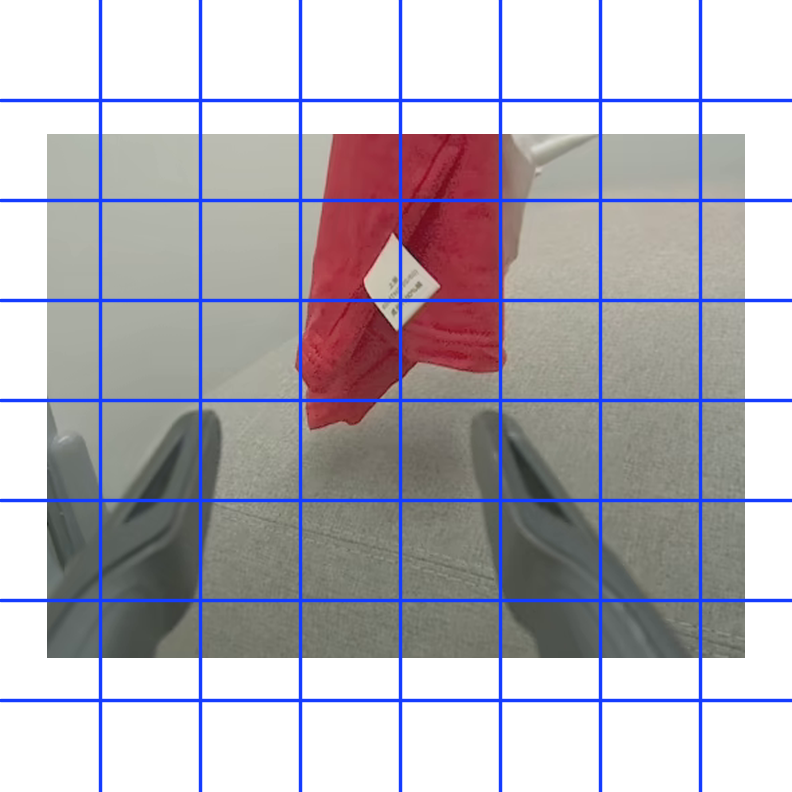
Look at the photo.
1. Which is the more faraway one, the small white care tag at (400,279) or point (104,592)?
The small white care tag at (400,279) is more distant.
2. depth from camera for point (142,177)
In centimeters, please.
Close to 72.8 centimeters.
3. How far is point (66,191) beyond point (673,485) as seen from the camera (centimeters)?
by 32.5 centimeters
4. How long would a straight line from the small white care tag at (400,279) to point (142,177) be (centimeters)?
Close to 58.7 centimeters.
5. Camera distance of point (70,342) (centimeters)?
Approximately 67.6 centimeters.
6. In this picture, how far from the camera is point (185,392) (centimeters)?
About 84.8 centimeters.
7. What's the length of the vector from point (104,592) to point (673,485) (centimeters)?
approx 29.1 centimeters
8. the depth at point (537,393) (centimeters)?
Depth: 39.4 centimeters.
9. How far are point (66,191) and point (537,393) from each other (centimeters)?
About 52.5 centimeters.
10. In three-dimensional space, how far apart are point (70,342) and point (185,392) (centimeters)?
Roughly 19.2 centimeters.
